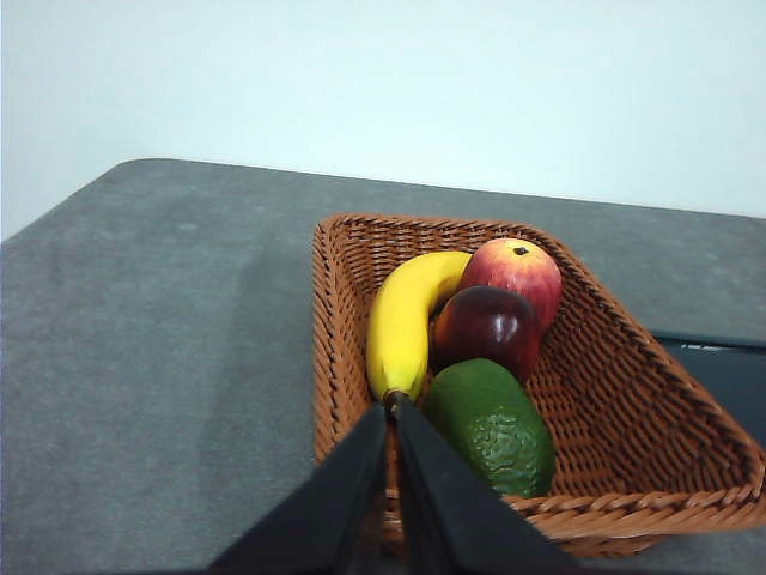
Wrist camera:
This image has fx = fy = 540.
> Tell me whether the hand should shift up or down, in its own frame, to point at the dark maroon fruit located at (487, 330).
down
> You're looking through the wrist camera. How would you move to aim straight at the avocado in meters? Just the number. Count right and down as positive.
[0.042, 0.068]
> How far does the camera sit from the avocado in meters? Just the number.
0.235
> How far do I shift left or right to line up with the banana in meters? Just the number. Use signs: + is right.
0.008
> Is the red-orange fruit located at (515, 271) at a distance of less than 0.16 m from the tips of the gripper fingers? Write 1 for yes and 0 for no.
0
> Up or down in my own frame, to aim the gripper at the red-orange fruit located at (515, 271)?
down
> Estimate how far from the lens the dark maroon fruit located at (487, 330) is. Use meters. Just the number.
0.310
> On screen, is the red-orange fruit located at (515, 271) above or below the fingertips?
above
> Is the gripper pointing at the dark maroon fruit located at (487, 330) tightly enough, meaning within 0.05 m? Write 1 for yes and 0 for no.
0
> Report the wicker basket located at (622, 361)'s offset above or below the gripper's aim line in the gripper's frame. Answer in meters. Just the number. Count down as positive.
0.081
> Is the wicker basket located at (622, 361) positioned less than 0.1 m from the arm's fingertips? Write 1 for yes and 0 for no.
0
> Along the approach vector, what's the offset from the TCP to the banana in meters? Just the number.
0.194
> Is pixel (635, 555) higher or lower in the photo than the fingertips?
lower
